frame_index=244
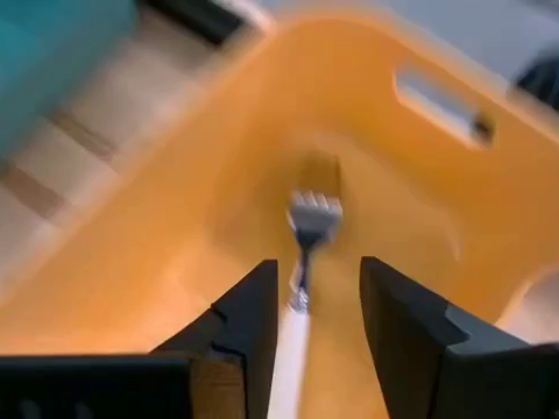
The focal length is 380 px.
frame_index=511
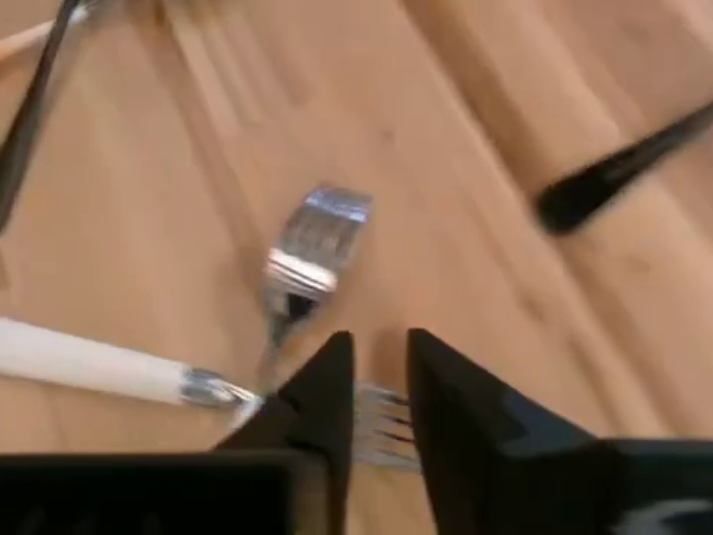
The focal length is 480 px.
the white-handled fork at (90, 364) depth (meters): 0.16
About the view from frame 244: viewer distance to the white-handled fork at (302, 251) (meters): 0.19
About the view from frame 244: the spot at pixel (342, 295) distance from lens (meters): 0.20
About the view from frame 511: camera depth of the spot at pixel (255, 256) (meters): 0.17
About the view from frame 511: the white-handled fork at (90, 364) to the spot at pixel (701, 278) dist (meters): 0.21
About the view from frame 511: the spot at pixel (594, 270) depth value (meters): 0.16
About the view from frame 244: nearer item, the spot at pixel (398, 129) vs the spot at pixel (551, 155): spot at pixel (551, 155)
